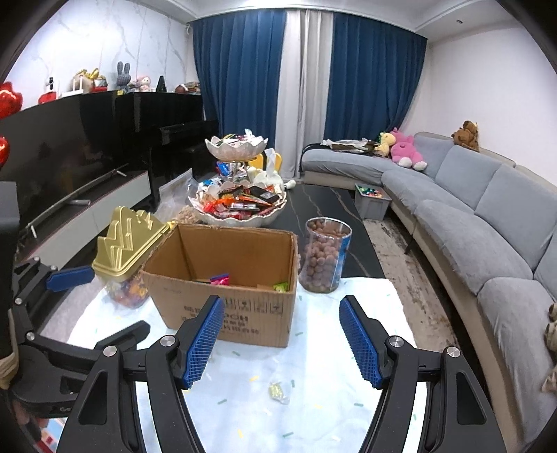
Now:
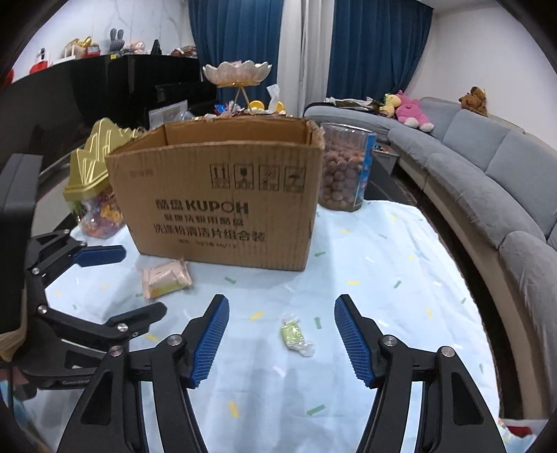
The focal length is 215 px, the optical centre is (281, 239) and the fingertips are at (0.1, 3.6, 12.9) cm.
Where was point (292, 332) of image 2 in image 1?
[276, 389]
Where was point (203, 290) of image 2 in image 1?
[218, 360]
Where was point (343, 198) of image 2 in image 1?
[321, 284]
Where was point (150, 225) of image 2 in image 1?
[178, 316]
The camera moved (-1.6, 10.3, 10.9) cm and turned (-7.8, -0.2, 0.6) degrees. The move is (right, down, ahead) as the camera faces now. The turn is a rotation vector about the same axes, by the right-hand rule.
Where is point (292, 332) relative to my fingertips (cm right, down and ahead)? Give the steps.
In image 1: (276, 389)
Lens distortion: too large to triangulate
Estimated depth ≈ 19.1 cm
Right of the camera ≈ 1.0 cm
Down from the camera ≈ 8.8 cm
From the fingertips = (right, down, depth) − fingertips = (1.0, 8.8, 19.1) − (0.1, 3.6, 12.9) = (0.9, 5.2, 6.2) cm
Between the fingers? no
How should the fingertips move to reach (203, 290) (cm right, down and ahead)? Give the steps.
In image 1: (218, 360)
Lens distortion: too large to triangulate
Estimated depth ≈ 22.7 cm
Right of the camera ≈ -8.8 cm
Down from the camera ≈ 5.8 cm
From the fingertips = (right, down, depth) − fingertips = (-8.8, 5.8, 22.7) − (0.1, 3.6, 12.9) = (-8.9, 2.2, 9.8) cm
Between the fingers? no
